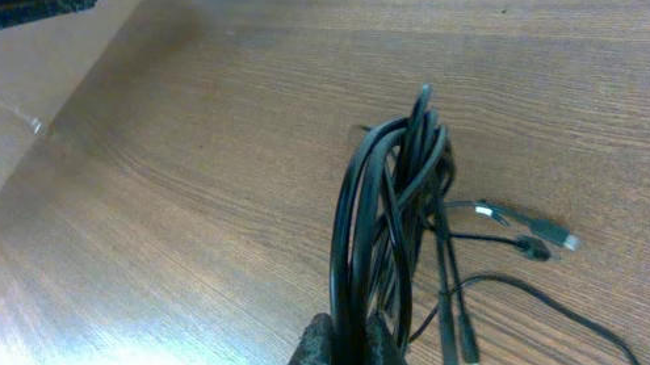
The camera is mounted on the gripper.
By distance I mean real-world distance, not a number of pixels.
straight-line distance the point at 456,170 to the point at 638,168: 13.1 centimeters
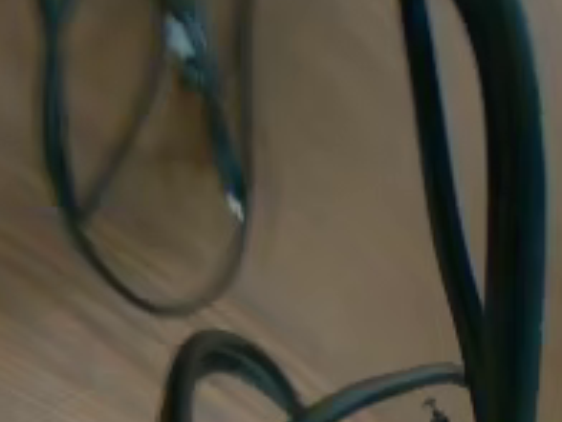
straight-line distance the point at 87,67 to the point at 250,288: 10.5 centimeters
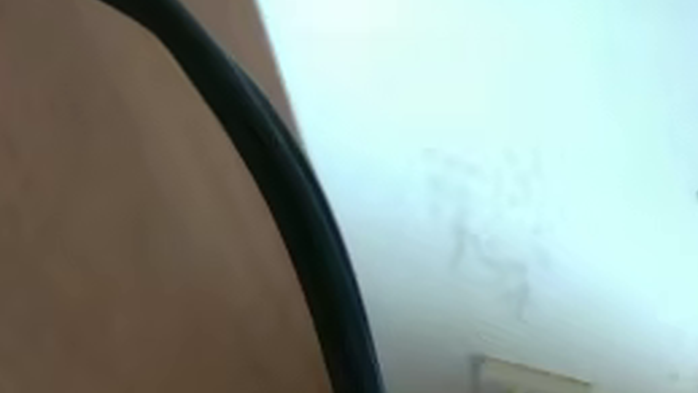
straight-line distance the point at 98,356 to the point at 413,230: 33.2 centimeters
